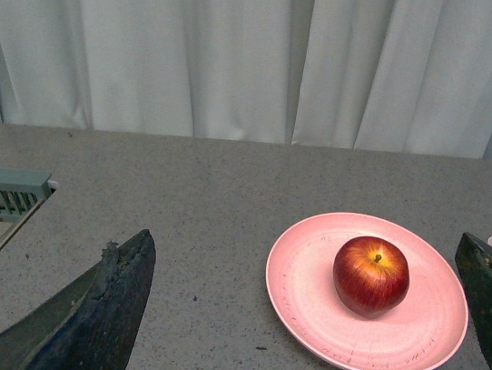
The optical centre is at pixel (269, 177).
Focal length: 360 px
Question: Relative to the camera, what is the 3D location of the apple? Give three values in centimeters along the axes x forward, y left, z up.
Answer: 36.9, -10.3, -9.2

